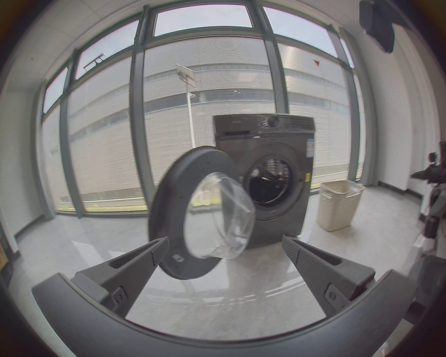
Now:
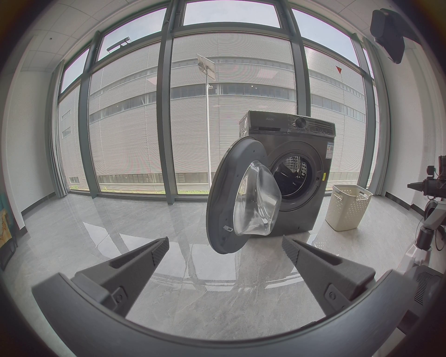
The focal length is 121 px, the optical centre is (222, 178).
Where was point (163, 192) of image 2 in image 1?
[146, 207]
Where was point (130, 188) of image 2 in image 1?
[116, 204]
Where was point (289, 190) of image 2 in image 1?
[271, 195]
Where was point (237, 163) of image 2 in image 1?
[178, 183]
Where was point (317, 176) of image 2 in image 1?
[299, 177]
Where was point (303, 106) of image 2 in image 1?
[281, 105]
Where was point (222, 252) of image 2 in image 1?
[185, 277]
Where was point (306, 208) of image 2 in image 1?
[292, 212]
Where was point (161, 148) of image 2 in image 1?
[139, 162]
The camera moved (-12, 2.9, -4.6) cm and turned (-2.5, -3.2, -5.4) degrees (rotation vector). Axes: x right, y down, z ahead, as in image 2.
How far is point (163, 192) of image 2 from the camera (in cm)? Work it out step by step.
In image 1: (146, 207)
Lens distortion: too large to triangulate
Estimated depth ≈ 141.8 cm
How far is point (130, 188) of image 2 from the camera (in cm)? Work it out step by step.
In image 1: (116, 204)
Lens distortion: too large to triangulate
Estimated depth ≈ 141.3 cm
